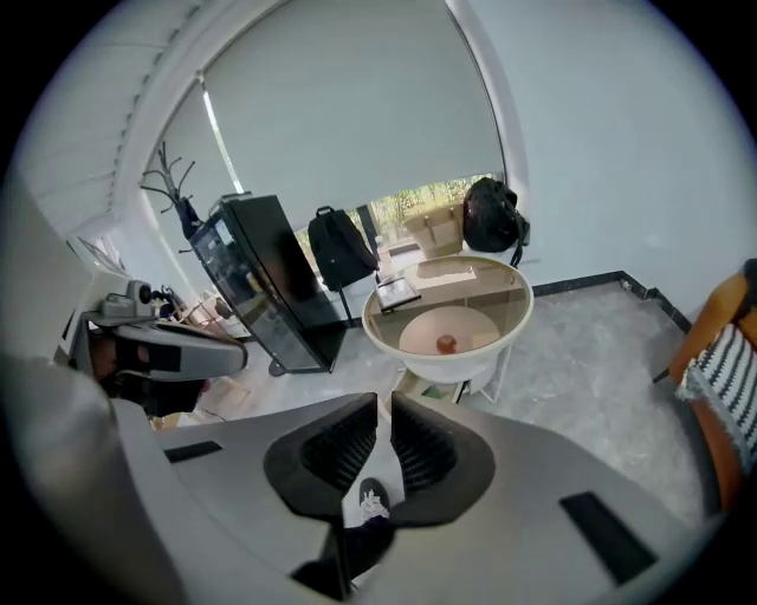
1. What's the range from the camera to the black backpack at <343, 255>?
Around 1.121 meters.
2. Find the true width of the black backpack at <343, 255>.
Around 0.327 meters.
